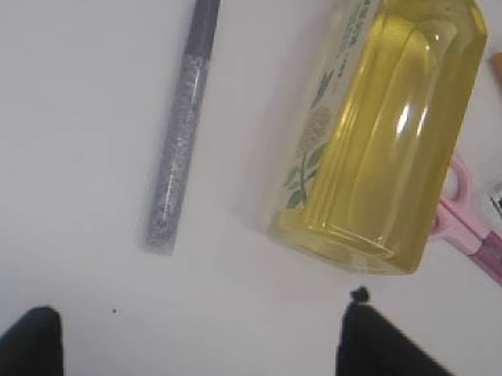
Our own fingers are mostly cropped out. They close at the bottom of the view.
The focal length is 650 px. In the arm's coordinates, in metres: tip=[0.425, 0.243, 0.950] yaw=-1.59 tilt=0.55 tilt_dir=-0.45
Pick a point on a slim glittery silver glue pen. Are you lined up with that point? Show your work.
Slim glittery silver glue pen: pixel (182, 124)
Going straight down, the gripper lands at: (97, 306)
Gap right in the picture ≈ 0.036 m
Gap up in the picture ≈ 0.086 m
Picture right, in the arm's axes = (cos(yaw), sin(yaw)) = (cos(-1.59), sin(-1.59)) = (-0.019, -1.000)
Picture up, in the arm's axes = (-sin(yaw), cos(yaw)) = (1.000, -0.019)
Move = gap right * picture right + gap up * picture up = 0.036 * (-0.019, -1.000) + 0.086 * (1.000, -0.019) = (0.085, -0.038) m
Goal = tip + move = (0.425, 0.243) + (0.085, -0.038) = (0.510, 0.205) m
Length of the move = sqrt(0.085^2 + (-0.038)^2) = 0.093 m
Lined up (within 0.02 m)? 0.093 >= 0.02, so no
